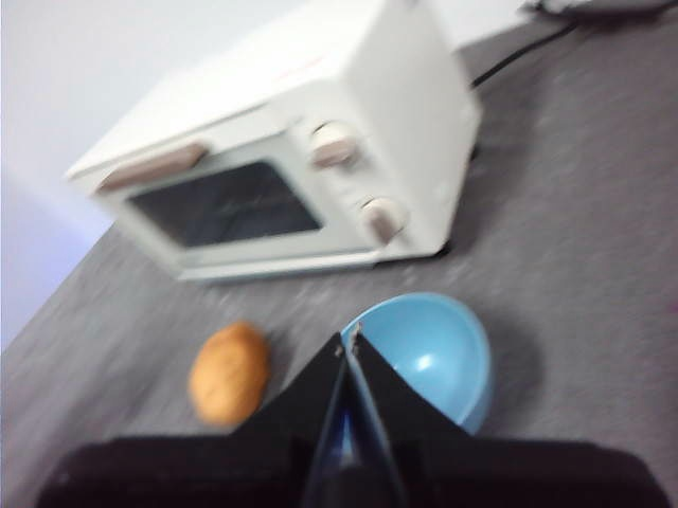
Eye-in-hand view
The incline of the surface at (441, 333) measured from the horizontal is 66°.
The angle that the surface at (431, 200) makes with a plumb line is 1°.
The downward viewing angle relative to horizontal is 35°.
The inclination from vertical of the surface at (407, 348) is 33°.
